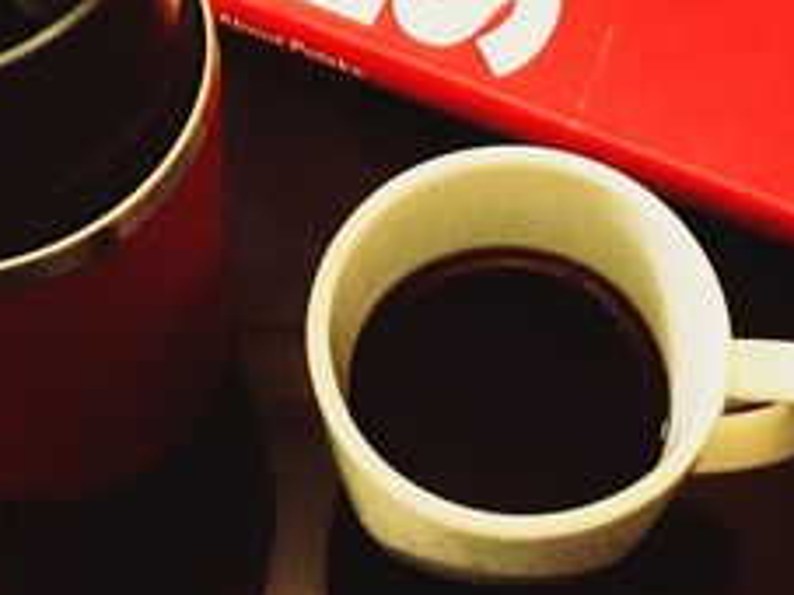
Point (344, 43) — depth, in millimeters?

It's roughly 564 millimeters from the lens.

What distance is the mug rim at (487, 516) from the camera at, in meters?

Somewhere near 0.455 meters.

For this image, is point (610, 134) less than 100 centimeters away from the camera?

yes

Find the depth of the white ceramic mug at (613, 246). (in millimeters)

Somewhere near 508 millimeters.

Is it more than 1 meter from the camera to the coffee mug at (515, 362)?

no

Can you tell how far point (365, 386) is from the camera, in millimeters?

I'd say 511 millimeters.

